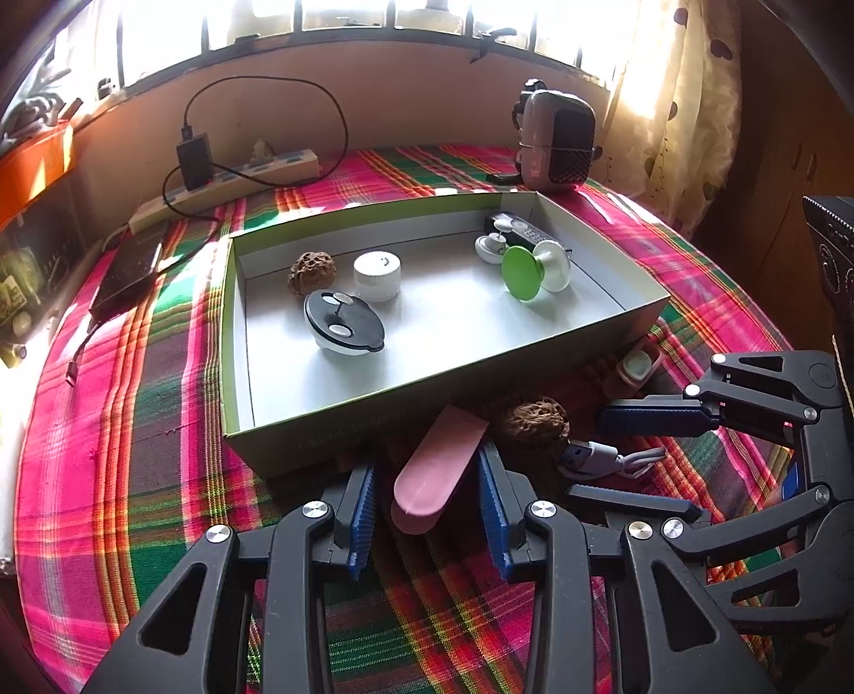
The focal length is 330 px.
Question: Going by the photo, to move the green-rimmed cardboard box at [460, 340] to where the walnut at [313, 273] is, would you go right or left?
Answer: left

Question: Is the white cap at [378, 268] wider than a width of 6 cm? Write 1 for yes and 0 for no.
Answer: 0

Question: As the camera sees it, how much left or right, up or down, and forward or back does the white cap at [378, 268] need to travel to get to the walnut at [313, 273]? Report lengths in cm.
Answer: left by 3.6 cm / down by 0.3 cm / back by 0.6 cm

